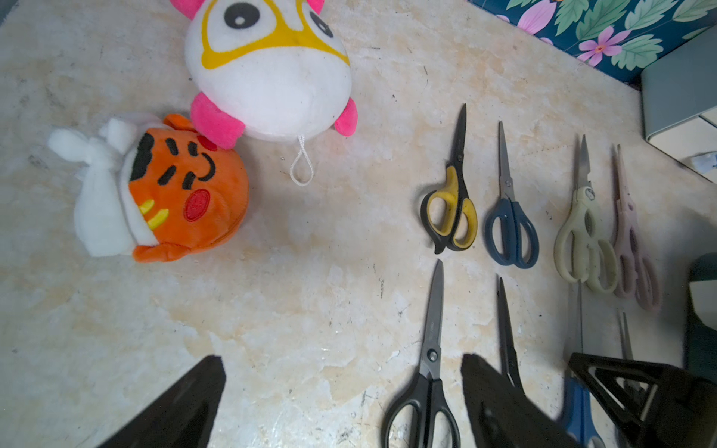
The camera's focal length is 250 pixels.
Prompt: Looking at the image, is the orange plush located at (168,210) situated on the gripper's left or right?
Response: left

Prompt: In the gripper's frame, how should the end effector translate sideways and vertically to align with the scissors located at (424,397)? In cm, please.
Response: 6.5 centimetres to the right / 12.8 centimetres down

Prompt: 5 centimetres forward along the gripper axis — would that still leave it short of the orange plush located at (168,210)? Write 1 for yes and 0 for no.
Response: 1

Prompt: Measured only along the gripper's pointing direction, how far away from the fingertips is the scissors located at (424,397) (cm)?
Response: ~6.5 centimetres

